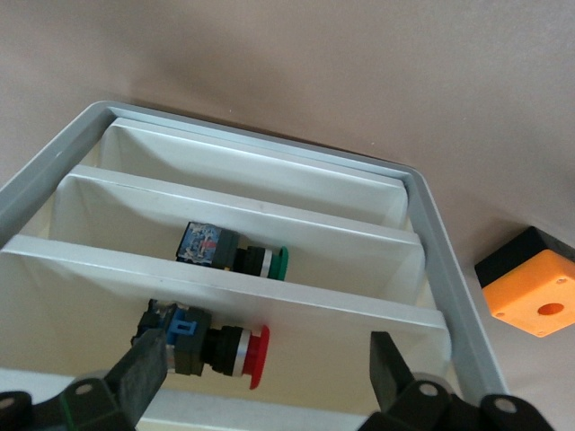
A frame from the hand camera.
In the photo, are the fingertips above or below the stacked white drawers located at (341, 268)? Below
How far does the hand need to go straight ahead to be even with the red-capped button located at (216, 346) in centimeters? 4.4 cm
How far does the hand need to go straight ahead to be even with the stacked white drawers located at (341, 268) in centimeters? 11.1 cm
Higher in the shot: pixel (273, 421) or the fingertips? The fingertips
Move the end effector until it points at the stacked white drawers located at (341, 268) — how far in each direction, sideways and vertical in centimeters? Right: 5.1 cm / up: 1.4 cm
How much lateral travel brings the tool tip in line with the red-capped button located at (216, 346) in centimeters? Left: 3.5 cm
